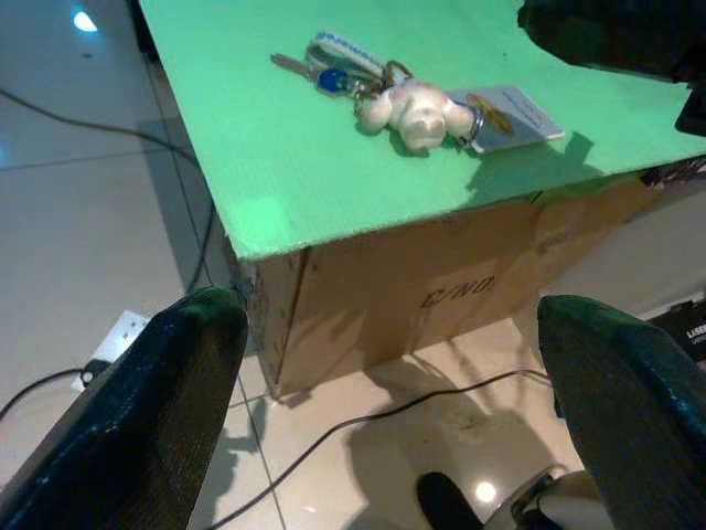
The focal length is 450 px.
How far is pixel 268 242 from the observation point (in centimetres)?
15.9

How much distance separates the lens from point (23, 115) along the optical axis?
82.9cm

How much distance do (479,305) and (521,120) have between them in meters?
0.498

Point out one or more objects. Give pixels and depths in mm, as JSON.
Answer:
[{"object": "small white bear charm", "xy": [414, 110], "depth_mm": 196}, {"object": "white card", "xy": [510, 110], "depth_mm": 232}, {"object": "cardboard box", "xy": [441, 287], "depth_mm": 520}]

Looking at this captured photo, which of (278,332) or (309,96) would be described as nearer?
(309,96)

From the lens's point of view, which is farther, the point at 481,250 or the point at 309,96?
the point at 481,250

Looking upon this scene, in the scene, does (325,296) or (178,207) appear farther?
(178,207)

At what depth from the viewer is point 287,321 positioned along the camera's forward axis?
45.6 centimetres

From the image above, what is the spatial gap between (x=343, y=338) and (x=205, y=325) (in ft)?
1.584

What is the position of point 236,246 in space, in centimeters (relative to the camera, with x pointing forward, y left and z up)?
(15.7, 4.3, 0.7)

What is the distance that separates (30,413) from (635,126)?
74.7cm

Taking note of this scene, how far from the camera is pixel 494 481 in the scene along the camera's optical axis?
0.725 meters

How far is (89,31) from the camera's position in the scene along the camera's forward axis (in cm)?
96.2

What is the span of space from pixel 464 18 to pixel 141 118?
2.600 feet

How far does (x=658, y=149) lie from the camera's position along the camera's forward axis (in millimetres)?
251

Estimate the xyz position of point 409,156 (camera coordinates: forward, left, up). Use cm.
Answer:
(19.7, -2.3, 4.9)

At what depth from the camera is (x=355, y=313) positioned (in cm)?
48.4

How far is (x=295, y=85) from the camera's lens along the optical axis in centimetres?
20.8
